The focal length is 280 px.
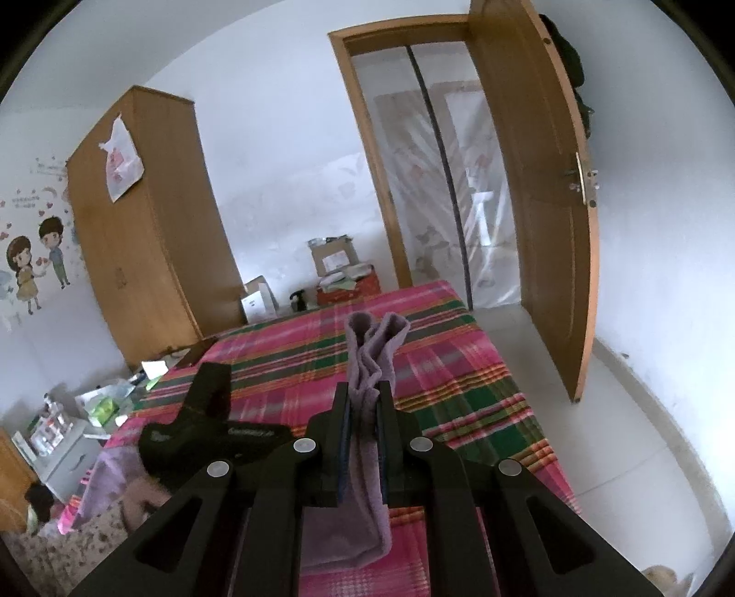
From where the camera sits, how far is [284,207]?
1.480 meters

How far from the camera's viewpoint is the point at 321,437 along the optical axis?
83 mm

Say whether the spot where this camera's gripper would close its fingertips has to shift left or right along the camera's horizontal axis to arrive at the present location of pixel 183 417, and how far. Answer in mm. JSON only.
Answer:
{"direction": "left", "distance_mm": 144}

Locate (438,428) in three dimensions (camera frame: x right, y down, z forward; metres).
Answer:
(0.082, 0.128, 0.295)

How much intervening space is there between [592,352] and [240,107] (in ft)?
7.971

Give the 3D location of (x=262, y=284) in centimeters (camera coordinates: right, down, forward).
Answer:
(-62.5, -18.6, 163.3)

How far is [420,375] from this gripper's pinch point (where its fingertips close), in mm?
278

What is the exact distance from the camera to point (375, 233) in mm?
1511

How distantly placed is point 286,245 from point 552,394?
1612 millimetres

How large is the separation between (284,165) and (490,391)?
60.40 inches

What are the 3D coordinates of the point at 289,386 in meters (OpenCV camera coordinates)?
(-0.129, 0.119, 0.452)

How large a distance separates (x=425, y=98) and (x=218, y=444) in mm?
1954

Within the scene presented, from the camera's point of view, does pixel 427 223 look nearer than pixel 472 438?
No

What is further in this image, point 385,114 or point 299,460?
point 385,114

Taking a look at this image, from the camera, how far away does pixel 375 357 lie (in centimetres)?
14.2

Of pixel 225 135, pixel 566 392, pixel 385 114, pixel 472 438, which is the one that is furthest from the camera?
pixel 385 114

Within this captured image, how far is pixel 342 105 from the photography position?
121.5 cm

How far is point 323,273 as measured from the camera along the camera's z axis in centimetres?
147.5

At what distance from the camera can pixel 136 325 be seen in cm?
121.0

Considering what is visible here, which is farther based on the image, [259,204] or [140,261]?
[259,204]

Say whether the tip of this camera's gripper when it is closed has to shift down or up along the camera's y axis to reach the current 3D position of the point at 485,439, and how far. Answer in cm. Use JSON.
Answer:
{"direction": "down", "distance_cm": 9.4}

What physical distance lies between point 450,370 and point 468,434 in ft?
0.391

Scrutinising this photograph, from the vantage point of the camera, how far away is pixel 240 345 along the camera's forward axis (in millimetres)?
663

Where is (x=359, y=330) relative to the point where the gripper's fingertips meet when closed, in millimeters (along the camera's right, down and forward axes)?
(-5, -27, 42)

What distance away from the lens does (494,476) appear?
61 mm

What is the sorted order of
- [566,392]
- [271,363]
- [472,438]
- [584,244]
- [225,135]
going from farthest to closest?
[225,135]
[566,392]
[584,244]
[271,363]
[472,438]

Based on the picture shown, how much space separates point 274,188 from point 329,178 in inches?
12.58
